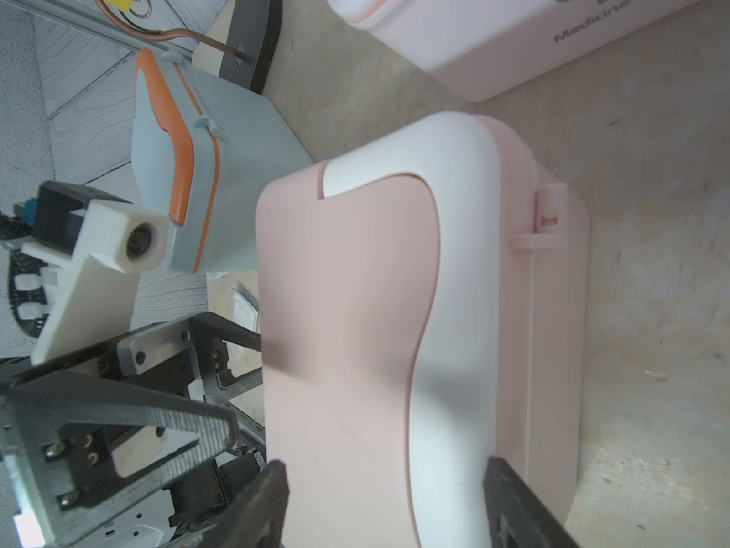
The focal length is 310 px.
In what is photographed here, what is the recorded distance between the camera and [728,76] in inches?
5.62

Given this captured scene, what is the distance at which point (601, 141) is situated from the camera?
0.594 ft

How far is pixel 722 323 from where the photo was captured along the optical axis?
145mm

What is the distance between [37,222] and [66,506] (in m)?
0.120

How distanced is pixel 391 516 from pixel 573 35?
231mm

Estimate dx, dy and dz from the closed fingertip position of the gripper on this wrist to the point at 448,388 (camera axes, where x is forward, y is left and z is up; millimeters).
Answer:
(1, -19, 21)

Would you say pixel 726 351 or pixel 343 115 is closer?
pixel 726 351

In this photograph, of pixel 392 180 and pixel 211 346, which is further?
pixel 211 346

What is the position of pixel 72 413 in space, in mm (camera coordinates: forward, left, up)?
(127, 114, -51)

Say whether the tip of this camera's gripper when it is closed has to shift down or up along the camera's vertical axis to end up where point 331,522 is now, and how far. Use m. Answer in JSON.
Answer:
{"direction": "down", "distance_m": 0.056}

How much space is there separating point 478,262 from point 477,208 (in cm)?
1.5

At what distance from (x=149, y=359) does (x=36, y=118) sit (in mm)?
717

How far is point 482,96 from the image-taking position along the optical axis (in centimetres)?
22.1

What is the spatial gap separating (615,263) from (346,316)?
0.564ft

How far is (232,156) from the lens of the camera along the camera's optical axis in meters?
0.302

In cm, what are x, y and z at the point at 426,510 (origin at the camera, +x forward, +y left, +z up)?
(10.0, -2.1, -7.5)

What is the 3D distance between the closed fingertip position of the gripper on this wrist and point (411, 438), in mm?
13

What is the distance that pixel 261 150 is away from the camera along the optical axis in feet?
1.105

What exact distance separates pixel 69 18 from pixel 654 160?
0.897 m

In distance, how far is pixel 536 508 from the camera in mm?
66

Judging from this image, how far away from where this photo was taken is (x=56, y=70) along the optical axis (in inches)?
24.68

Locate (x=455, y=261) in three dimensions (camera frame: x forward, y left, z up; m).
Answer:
(0.091, -0.028, 0.003)

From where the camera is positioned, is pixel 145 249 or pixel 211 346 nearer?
pixel 145 249

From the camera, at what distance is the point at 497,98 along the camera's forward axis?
22.6cm

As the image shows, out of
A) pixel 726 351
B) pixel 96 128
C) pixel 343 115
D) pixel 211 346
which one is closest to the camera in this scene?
pixel 726 351

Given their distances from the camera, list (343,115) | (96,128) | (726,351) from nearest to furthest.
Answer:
(726,351) < (343,115) < (96,128)

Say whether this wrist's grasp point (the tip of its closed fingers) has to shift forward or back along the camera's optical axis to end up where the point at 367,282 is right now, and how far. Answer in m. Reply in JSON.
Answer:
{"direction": "forward", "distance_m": 0.022}
